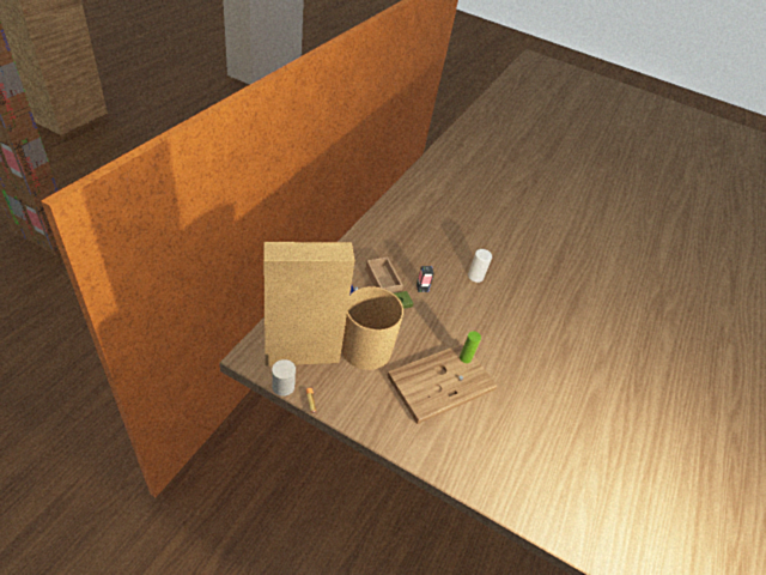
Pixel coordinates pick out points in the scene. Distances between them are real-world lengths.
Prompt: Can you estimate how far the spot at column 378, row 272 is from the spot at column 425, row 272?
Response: 4.3in

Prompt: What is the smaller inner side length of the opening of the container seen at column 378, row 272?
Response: 1.6in

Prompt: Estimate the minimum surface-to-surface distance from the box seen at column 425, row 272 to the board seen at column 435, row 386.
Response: 5.8in

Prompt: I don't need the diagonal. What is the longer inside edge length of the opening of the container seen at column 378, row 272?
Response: 3.1in

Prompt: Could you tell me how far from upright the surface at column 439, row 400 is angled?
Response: 90°

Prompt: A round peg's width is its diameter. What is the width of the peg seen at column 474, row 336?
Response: 0.9in

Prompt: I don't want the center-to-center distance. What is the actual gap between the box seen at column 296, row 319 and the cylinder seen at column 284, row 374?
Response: 1.0in

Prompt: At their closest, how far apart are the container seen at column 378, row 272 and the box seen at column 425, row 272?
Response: 1.4in

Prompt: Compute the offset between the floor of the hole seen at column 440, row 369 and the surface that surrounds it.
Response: 0.3in

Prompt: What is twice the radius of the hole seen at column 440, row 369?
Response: 0.9in

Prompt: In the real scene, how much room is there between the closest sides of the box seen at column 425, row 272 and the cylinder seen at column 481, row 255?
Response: 4.0in

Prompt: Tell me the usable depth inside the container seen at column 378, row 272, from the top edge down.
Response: 0.9in

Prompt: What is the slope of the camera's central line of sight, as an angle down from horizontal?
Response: 46°

